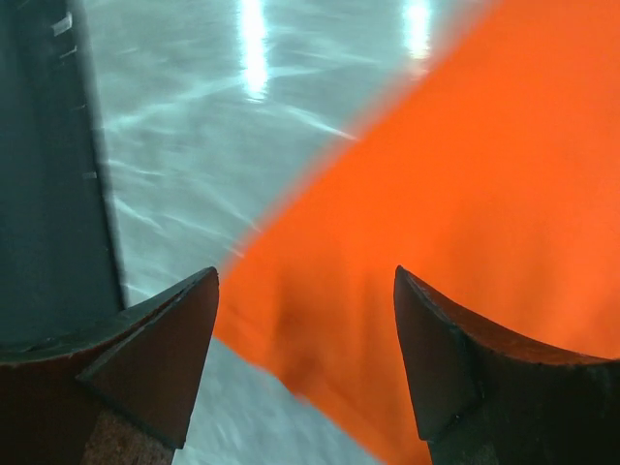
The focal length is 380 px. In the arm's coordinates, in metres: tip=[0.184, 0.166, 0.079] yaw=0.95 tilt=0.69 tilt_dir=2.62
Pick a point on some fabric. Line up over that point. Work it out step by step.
Fabric: pixel (480, 186)
Where the gripper would land: (319, 242)
Error right in the picture ≈ 0.085 m
Error up in the picture ≈ 0.031 m
Picture right, in the arm's axes = (cos(yaw), sin(yaw)) = (cos(0.95), sin(0.95)) = (0.582, 0.813)
Picture up, in the arm's axes = (-sin(yaw), cos(yaw)) = (-0.813, 0.582)
Move = error right × picture right + error up × picture up = 0.085 × (0.582, 0.813) + 0.031 × (-0.813, 0.582) = (0.024, 0.087) m
New position = tip + move = (0.184, 0.166) + (0.024, 0.087) = (0.208, 0.253) m
Distance to move = √(0.024² + 0.087²) = 0.090 m
Lined up before the move (within 0.02 m)? 0.090 ≥ 0.02, so no
